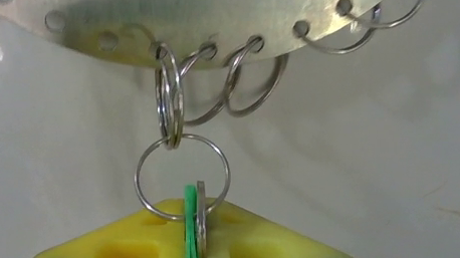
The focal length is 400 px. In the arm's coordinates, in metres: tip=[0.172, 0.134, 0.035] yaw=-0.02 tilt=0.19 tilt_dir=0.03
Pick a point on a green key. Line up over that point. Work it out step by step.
Green key: at (191, 222)
Where the gripper would land: (179, 157)
Gap right in the picture ≈ -0.003 m
Gap up in the picture ≈ 0.017 m (as if seen from straight overhead; perspective puts the point's pixel below the landing spot)
Picture right, in the arm's axes = (cos(yaw), sin(yaw)) = (cos(-0.02), sin(-0.02)) = (1.000, -0.020)
Picture up, in the arm's axes = (-sin(yaw), cos(yaw)) = (0.020, 1.000)
Move = gap right · picture right + gap up · picture up = -0.003 · (1.000, -0.020) + 0.017 · (0.020, 1.000) = (-0.003, 0.017) m
Goal = tip + move = (0.172, 0.134) + (-0.003, 0.017) = (0.169, 0.151) m
Distance to move = √((-0.003)² + 0.017²) = 0.017 m
Lined up before the move (within 0.02 m)? 0.017 < 0.02, so yes
